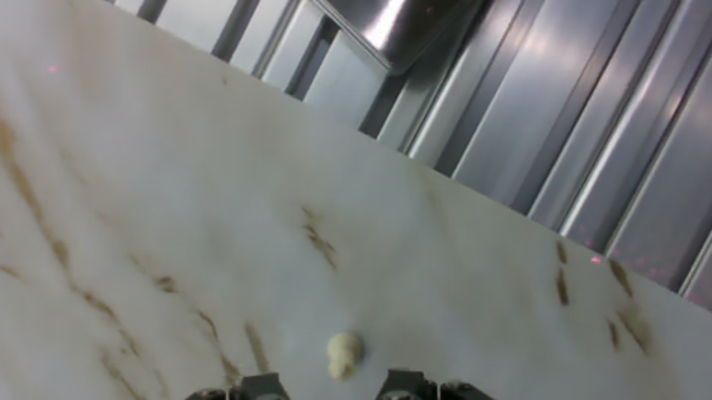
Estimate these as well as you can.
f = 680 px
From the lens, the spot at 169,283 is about 12.9 in away.
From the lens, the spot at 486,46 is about 12.8 in away.
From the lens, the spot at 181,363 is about 12.9 in away.
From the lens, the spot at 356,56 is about 12.8 in away.
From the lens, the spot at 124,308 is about 12.9 in away.
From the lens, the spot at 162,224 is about 12.9 in away.
